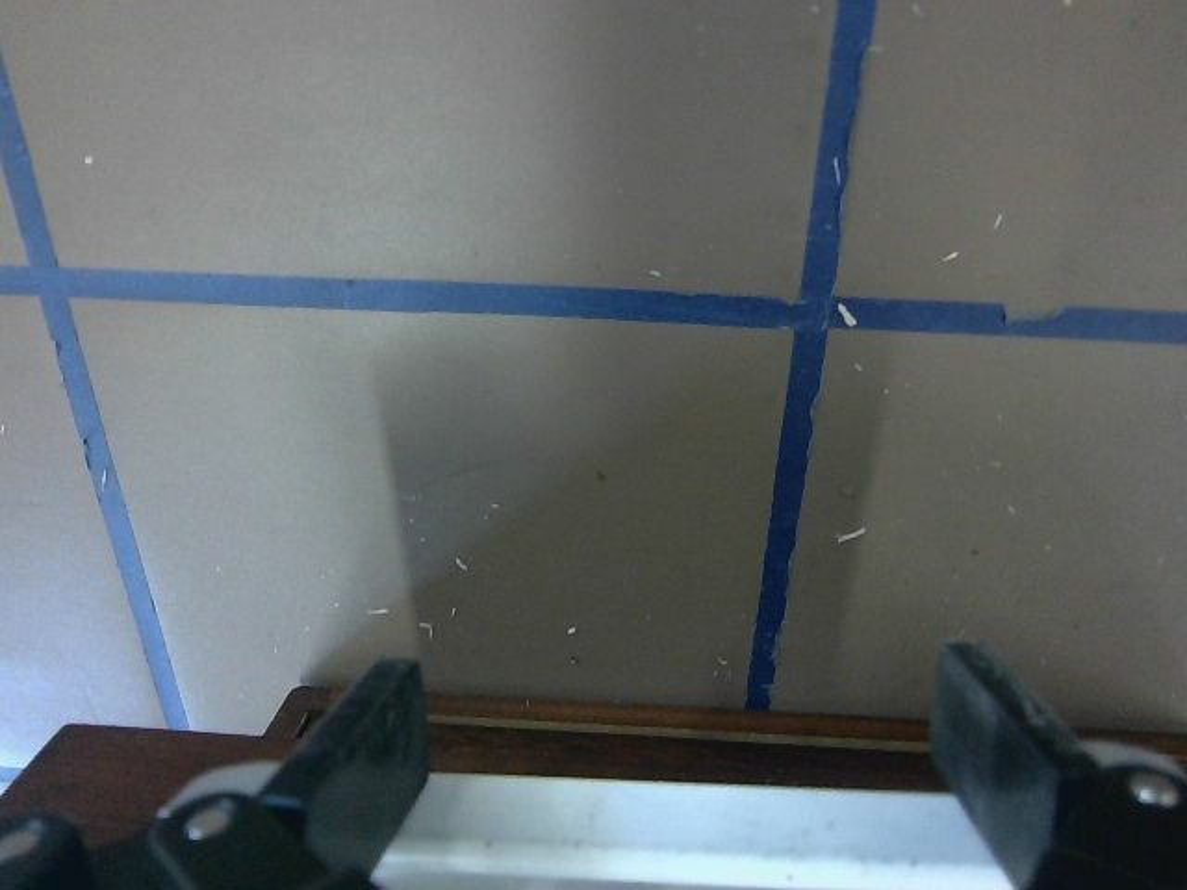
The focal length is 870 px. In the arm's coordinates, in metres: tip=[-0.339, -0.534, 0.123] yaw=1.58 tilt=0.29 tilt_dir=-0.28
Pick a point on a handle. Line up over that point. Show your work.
Handle: pixel (651, 824)
Where the gripper would land: (685, 379)
Offset right in the picture ~ -0.002 m
Offset up in the picture ~ -0.024 m
Picture right, in the arm's axes = (cos(yaw), sin(yaw)) = (cos(1.58), sin(1.58)) = (-0.009, 1.000)
Picture up, in the arm's axes = (-sin(yaw), cos(yaw)) = (-1.000, -0.009)
Move = offset right * picture right + offset up * picture up = -0.002 * (-0.009, 1.000) + (-0.024) * (-1.000, -0.009) = (0.024, -0.002) m
Goal = tip + move = (-0.339, -0.534) + (0.024, -0.002) = (-0.315, -0.536) m
Distance to move = sqrt(0.024**2 + (-0.002)**2) = 0.024 m
Lined up to begin with (within 0.02 m)? 0.024 >= 0.02, so no
